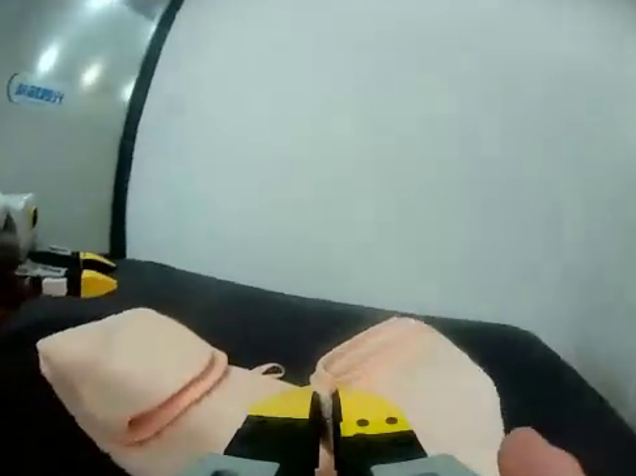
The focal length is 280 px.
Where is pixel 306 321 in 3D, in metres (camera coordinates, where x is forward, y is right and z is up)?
(0.443, -0.019, -0.137)

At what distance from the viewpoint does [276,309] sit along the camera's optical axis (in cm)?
49.3

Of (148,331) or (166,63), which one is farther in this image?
(166,63)

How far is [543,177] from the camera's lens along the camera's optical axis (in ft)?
1.443

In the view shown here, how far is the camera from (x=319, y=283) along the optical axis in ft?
2.014

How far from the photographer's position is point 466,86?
0.493m

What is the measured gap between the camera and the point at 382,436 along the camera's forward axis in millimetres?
65

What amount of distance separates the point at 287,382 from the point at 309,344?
0.343 feet

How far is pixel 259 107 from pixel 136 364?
650 millimetres

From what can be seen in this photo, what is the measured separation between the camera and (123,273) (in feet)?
1.945

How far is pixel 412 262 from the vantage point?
548 mm

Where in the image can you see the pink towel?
(418, 366)

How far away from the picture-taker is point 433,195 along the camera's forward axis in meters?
0.531

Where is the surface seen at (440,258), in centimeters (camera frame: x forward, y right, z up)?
(52.9, 25.2, -3.9)

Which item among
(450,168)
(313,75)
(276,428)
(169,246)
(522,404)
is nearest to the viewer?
(276,428)

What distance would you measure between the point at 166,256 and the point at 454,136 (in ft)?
2.781

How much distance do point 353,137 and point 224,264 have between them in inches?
17.73
